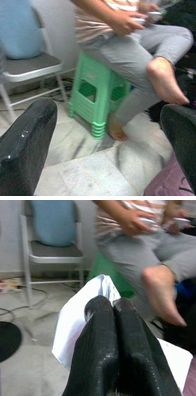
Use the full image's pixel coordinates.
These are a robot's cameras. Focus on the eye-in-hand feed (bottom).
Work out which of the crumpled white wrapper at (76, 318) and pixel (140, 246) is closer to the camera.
the crumpled white wrapper at (76, 318)
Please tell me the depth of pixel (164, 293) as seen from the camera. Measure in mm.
586mm
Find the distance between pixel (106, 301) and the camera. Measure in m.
0.088m
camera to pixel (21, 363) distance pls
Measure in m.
0.885m
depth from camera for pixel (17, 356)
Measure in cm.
90.6cm
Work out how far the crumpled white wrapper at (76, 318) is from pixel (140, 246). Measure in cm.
69.9cm
